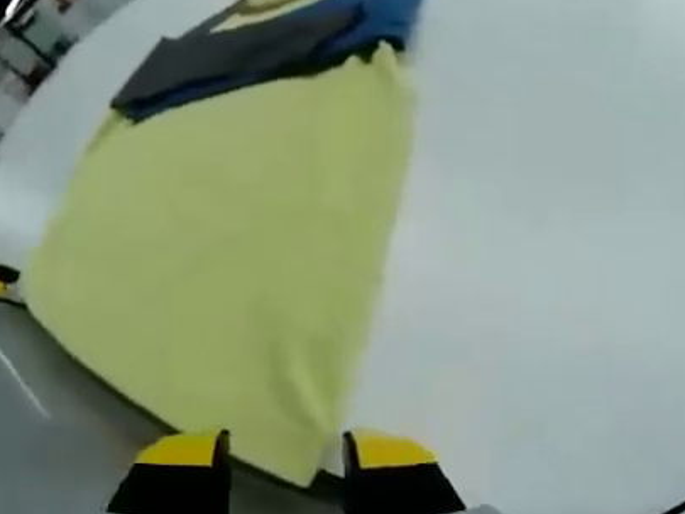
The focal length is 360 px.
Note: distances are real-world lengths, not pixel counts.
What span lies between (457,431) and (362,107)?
162 mm

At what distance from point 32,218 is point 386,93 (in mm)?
459

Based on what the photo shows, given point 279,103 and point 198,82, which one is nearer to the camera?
point 279,103

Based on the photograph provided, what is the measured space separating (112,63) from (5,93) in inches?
214.89

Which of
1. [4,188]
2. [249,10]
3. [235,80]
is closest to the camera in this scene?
[235,80]

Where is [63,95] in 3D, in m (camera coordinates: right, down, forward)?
(-0.690, -0.438, 0.648)

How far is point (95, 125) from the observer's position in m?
0.38

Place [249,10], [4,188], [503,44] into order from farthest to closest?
[4,188] → [249,10] → [503,44]

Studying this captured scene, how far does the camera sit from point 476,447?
10.6 centimetres

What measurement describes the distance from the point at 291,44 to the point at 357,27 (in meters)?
0.05

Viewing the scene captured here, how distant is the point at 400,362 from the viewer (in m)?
0.13

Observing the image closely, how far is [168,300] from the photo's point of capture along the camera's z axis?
0.596 feet

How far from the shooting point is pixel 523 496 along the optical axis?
9.1 centimetres

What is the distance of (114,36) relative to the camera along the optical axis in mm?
725

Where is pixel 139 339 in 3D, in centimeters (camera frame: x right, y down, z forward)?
(-11.4, 4.7, 17.7)

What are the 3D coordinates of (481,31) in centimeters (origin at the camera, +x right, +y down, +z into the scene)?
(9.9, -15.1, 19.5)

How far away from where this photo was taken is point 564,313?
0.12m

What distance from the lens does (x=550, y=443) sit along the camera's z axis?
0.10 meters

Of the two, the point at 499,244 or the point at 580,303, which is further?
the point at 499,244

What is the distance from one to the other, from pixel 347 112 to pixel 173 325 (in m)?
0.15

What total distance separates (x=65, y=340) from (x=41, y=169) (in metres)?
0.41

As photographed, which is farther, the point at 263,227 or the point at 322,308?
the point at 263,227

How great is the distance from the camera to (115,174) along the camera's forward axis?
0.892ft
